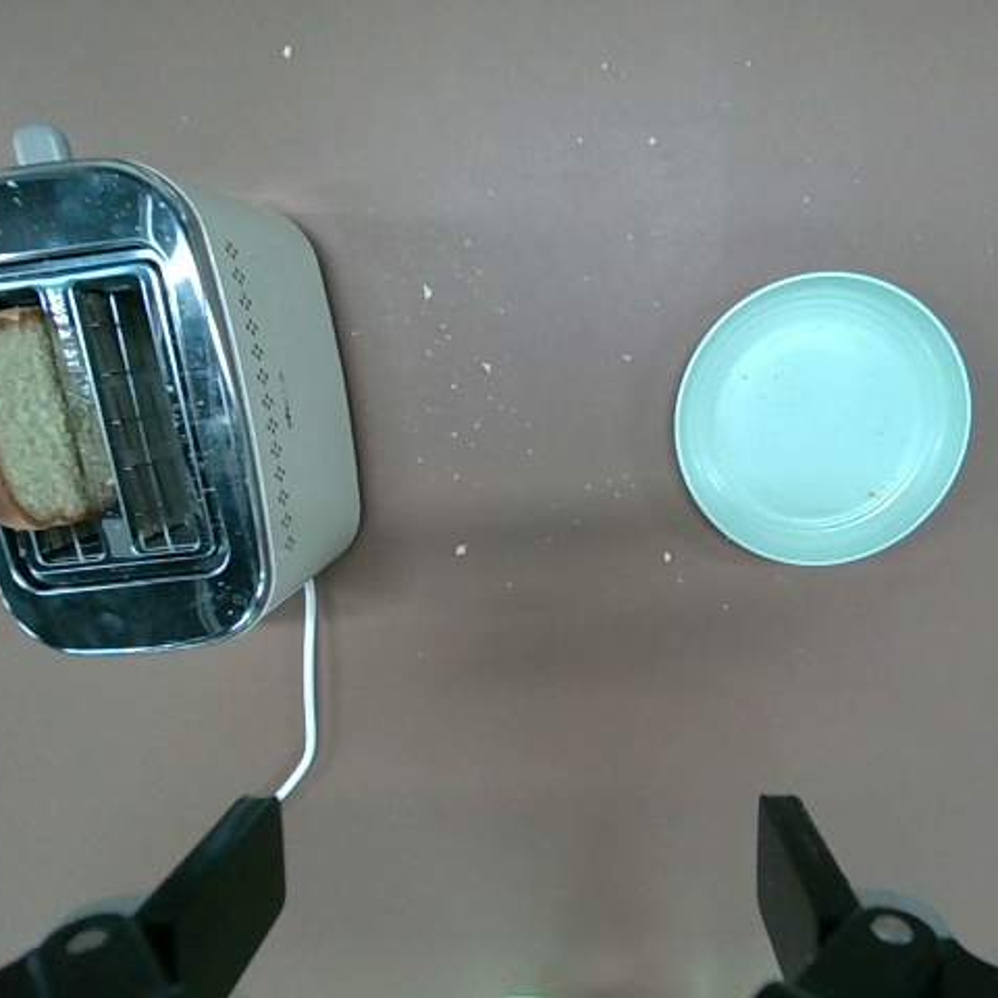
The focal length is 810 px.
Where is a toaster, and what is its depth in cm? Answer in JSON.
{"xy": [181, 296], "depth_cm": 38.5}
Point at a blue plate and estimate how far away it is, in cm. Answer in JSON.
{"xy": [824, 396], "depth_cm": 55.4}
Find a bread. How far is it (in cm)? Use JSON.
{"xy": [34, 462], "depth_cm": 38.0}
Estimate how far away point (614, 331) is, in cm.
55.6
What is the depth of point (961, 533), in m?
0.575
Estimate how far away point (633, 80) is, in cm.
52.1
